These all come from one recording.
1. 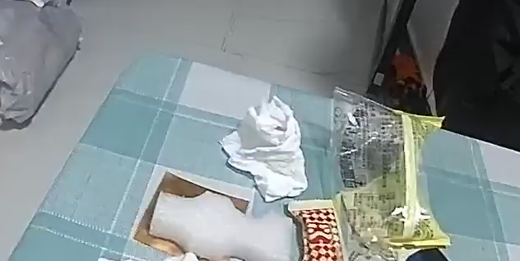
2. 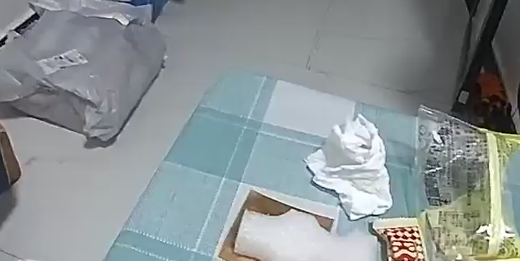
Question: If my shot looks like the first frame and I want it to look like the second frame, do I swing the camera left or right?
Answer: Left.

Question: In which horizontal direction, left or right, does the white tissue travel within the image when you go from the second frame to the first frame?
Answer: Left.

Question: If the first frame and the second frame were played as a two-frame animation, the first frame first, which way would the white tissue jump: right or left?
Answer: Right.

